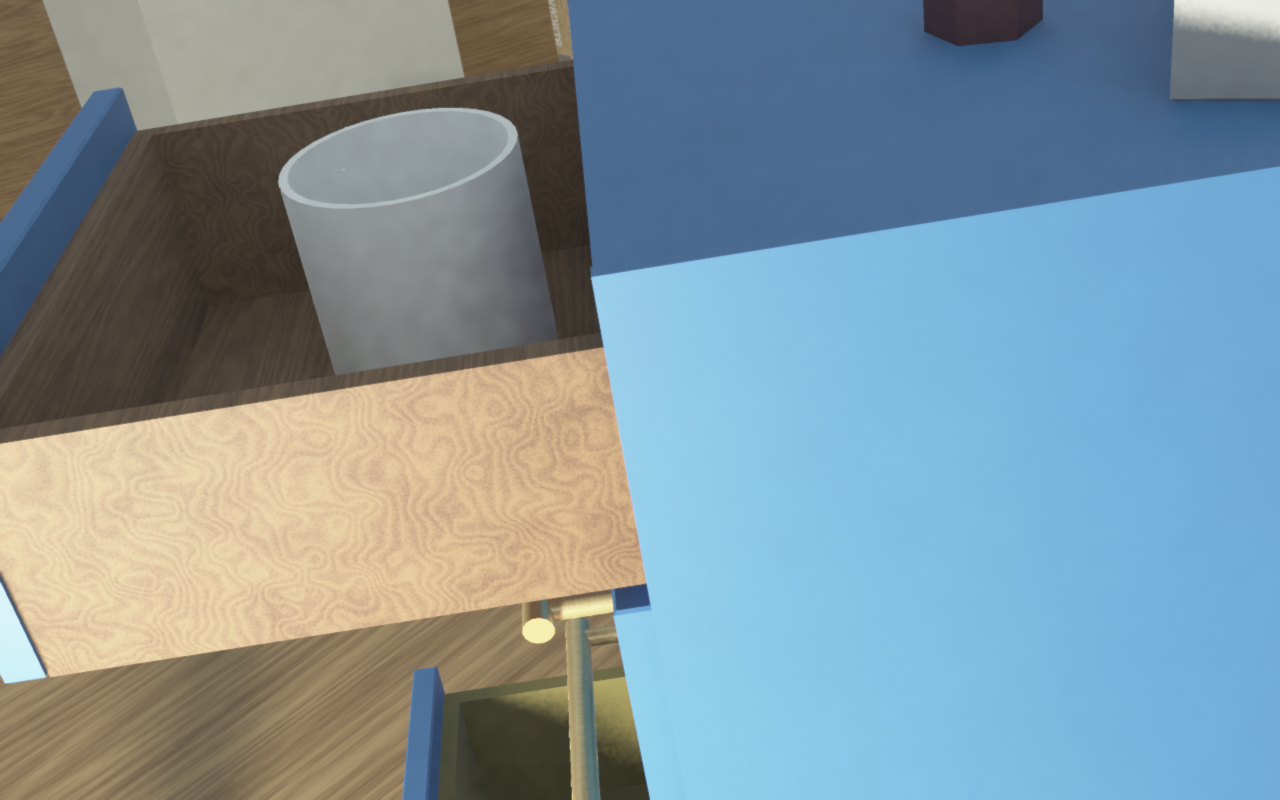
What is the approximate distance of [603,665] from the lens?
1.028 metres

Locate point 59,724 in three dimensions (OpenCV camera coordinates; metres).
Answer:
(-0.417, 0.233, 1.058)

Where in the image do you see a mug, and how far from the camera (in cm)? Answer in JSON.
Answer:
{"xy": [421, 246], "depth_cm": 46.5}

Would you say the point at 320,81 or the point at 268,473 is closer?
the point at 268,473

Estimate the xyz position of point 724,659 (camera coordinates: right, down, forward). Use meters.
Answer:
(0.025, 0.076, 0.429)

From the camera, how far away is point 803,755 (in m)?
0.452

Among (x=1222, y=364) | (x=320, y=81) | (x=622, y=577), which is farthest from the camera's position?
(x=320, y=81)

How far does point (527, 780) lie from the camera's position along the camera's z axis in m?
0.771

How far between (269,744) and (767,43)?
27.47 inches

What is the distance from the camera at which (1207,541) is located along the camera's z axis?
418 millimetres

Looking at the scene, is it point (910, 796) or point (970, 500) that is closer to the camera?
point (970, 500)

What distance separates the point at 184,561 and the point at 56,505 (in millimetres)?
37

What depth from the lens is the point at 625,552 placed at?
41.9 cm

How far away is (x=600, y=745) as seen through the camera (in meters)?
0.761

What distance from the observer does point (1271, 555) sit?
1.387 feet

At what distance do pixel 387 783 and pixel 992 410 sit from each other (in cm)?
67.5

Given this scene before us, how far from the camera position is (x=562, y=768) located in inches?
30.24

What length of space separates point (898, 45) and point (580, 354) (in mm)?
163
